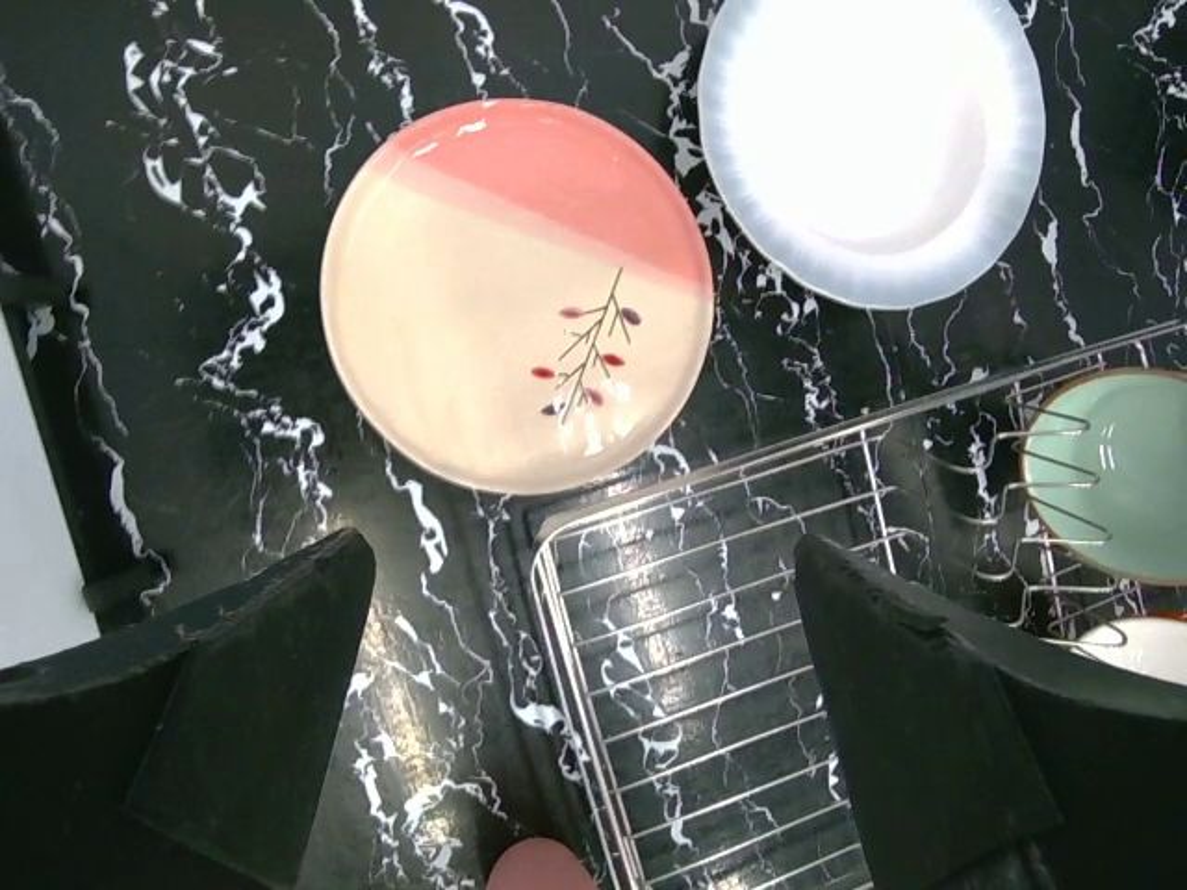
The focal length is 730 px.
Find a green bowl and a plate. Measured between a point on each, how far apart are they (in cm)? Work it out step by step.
Green bowl: pixel (1106, 440), depth ≈ 39.7 cm
Plate: pixel (516, 277), depth ≈ 39.1 cm
Offset in the image plane ≈ 33.8 cm
Depth offset = 39.7 - 39.1 = 0.6 cm
Distance = √(offset in the image plane² + depth offset²) = √(33.8² + 0.6²) = 33.8 cm
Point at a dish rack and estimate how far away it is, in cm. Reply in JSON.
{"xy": [664, 583], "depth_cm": 42.7}
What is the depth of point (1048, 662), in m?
0.082
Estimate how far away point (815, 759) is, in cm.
45.5
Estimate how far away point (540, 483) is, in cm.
39.6
